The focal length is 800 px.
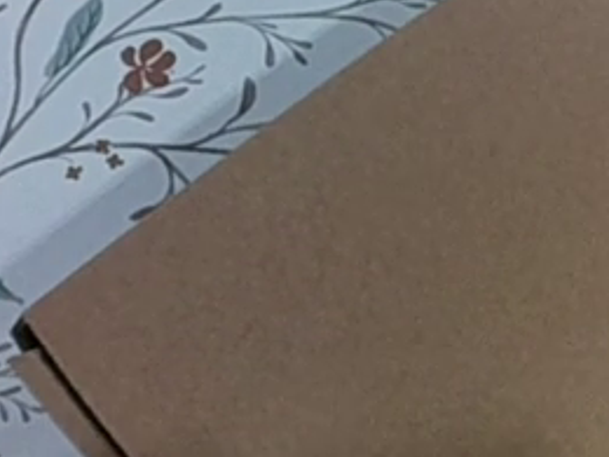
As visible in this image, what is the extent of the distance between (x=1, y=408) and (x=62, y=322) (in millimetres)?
60

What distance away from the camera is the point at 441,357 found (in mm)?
123

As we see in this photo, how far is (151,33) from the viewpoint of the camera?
0.673 ft

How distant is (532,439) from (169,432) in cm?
5.5

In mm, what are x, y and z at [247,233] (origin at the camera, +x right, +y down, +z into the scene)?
(-10, 1, 135)

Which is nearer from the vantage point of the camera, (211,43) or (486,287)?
(486,287)

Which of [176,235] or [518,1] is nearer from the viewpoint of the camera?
[176,235]

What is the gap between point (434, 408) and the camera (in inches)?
4.68

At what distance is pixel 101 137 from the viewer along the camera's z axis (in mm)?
195

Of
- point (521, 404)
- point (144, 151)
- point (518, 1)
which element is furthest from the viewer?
point (144, 151)

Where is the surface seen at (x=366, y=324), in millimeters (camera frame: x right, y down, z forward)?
(10, 15, 126)

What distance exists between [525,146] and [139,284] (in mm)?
73

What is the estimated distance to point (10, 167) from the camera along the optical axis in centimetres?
19.0

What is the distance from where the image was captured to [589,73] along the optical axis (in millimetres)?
150

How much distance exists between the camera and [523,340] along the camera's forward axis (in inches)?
4.85

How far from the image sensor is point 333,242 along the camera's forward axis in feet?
0.44

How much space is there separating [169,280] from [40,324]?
2.3 centimetres

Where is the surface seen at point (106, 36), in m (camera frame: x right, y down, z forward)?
(-0.053, -0.049, 0.204)

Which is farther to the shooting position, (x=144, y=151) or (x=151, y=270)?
(x=144, y=151)

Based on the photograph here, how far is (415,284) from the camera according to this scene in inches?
5.07

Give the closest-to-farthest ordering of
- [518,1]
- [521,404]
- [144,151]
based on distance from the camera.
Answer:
[521,404] → [518,1] → [144,151]

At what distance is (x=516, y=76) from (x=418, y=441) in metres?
0.07

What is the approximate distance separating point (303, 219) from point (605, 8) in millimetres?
82
